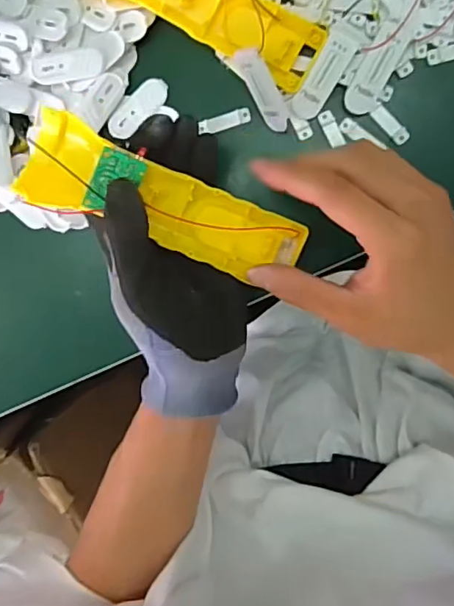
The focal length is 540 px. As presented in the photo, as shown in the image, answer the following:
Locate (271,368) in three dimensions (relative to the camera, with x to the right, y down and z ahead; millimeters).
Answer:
(39, 56, 486)

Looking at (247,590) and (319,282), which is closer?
(319,282)

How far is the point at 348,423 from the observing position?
439 millimetres

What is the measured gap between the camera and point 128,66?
0.347 metres

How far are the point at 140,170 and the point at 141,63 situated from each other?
11.3 cm

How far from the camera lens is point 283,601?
0.373 m

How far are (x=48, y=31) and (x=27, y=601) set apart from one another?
14.40 inches

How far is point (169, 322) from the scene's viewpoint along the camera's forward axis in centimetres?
28.1

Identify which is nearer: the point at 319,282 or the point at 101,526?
the point at 319,282

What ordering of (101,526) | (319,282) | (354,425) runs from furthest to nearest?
(354,425), (101,526), (319,282)

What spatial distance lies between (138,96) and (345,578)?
350 mm

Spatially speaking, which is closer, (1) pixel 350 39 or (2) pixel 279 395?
(1) pixel 350 39

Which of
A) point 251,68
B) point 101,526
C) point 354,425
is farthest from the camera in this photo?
point 354,425

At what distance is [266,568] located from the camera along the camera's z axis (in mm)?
403

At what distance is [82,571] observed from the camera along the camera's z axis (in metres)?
0.381

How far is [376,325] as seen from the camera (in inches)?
11.08

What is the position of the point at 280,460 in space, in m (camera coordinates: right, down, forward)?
(0.043, 0.124, 0.452)

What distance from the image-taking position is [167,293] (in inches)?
11.04

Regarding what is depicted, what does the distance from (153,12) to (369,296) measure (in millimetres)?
227

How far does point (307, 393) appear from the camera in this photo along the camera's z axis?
0.458m

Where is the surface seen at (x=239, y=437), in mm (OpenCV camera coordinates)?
(10, 113, 475)

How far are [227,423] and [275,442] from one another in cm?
4.6

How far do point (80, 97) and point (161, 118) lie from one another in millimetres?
87
